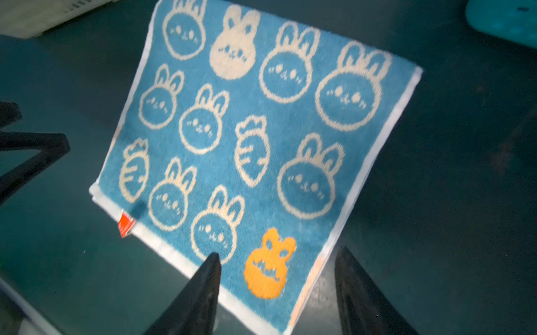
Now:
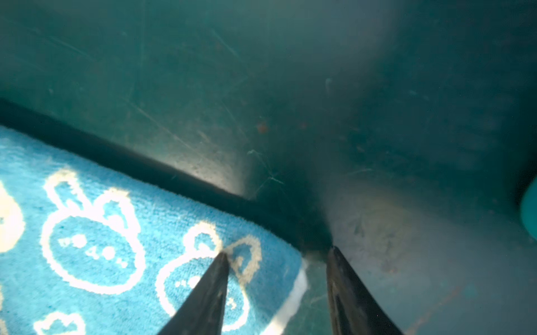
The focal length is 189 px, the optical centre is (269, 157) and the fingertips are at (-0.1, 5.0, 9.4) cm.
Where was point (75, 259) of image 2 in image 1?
[274, 80]
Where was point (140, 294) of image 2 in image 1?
[305, 101]
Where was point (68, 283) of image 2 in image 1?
[265, 95]
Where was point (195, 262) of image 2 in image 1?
[341, 75]
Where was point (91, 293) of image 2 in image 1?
[276, 101]
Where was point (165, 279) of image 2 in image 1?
[321, 90]
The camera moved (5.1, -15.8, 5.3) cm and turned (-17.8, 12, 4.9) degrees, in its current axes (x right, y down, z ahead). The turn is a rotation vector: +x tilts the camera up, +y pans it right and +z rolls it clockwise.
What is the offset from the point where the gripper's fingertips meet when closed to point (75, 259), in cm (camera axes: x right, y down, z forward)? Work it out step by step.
Same point in image 1: (274, 80)
Lens distortion: small
Corrected for the turn = (274, 80) rotated by (17.8, -12, -4.9) degrees = (219, -3)
Parallax in y = -3 − 259 = -262 px
Pixels from centre = -3 − 157 = -160 px
Depth = (focal length × move down − pixels from centre × move ahead) ÷ parallax = (189 × (-15.8) − (-160) × 5.3) ÷ (-262) = (-2986.2 − (-848)) ÷ (-262) = -2138.2 ÷ (-262) = 8.2 cm
Right of the camera ≈ -8.4 cm
Down from the camera ≈ 4.2 cm
Offset = (right, down, depth) − fingertips = (-8.4, 4.2, 8.2) − (-0.1, 5.0, 9.4) = (-8.3, -0.8, -1.2) cm
Between the fingers? no
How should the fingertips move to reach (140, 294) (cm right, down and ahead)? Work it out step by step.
Same point in image 1: (305, 101)
Lens distortion: small
Corrected for the turn = (305, 101) rotated by (17.8, -12, -4.9) degrees = (259, 28)
Parallax in y = 28 − 294 = -266 px
Pixels from centre = 28 − 157 = -129 px
Depth = (focal length × move down − pixels from centre × move ahead) ÷ parallax = (189 × (-15.8) − (-129) × 5.3) ÷ (-266) = (-2986.2 − (-683.7)) ÷ (-266) = -2302.5 ÷ (-266) = 8.7 cm
Right of the camera ≈ -5.9 cm
Down from the camera ≈ 5.9 cm
Offset = (right, down, depth) − fingertips = (-5.9, 5.9, 8.7) − (-0.1, 5.0, 9.4) = (-5.8, 0.9, -0.7) cm
Between the fingers? no
